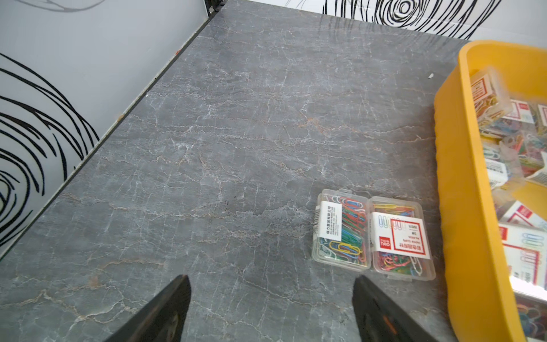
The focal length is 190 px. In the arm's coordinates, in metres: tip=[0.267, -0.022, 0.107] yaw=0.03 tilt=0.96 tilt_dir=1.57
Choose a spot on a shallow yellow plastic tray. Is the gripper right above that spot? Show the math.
Shallow yellow plastic tray: at (483, 314)
Going straight down, the gripper lands at: (268, 282)
Error right in the image ≈ 0.149 m
Error up in the image ≈ -0.020 m
Image right, in the arm's axes = (cos(yaw), sin(yaw)) = (cos(0.03), sin(0.03)) = (1.000, 0.030)
Image up, in the arm's axes = (-sin(yaw), cos(yaw)) = (-0.030, 1.000)
Move = error right * image right + error up * image up = 0.149 * (1.000, 0.030) + (-0.020) * (-0.030, 1.000) = (0.150, -0.016) m
Target = tip + move = (0.267, -0.022) + (0.150, -0.016) = (0.417, -0.038) m
Distance to move = sqrt(0.150^2 + (-0.016)^2) = 0.151 m
Lined up (within 0.02 m)? 0.151 >= 0.02, so no
